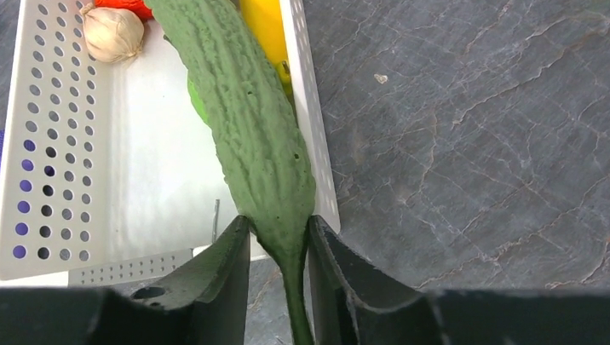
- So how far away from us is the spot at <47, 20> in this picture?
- 0.283 metres
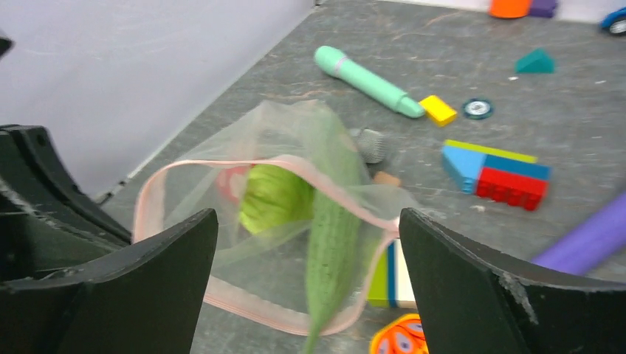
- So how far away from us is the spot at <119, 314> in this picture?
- 0.073 metres
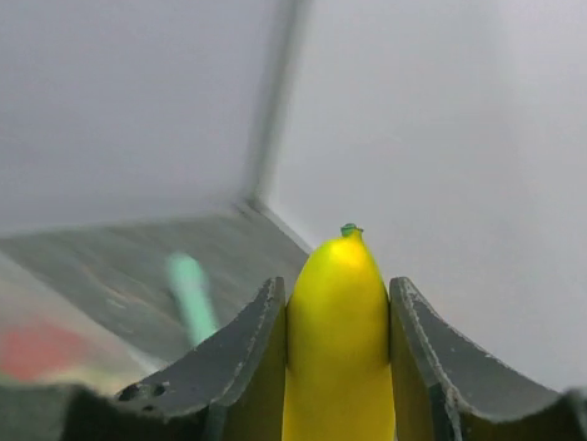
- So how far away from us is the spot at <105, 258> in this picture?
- 0.766 metres
